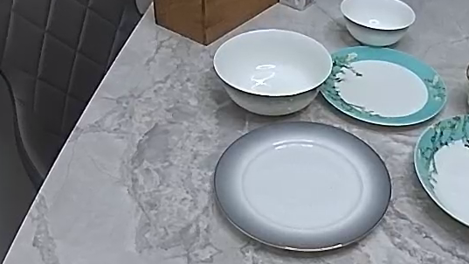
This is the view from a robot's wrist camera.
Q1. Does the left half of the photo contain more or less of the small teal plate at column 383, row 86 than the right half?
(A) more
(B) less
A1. B

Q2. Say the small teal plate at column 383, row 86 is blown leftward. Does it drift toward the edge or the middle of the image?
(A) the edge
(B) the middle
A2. B

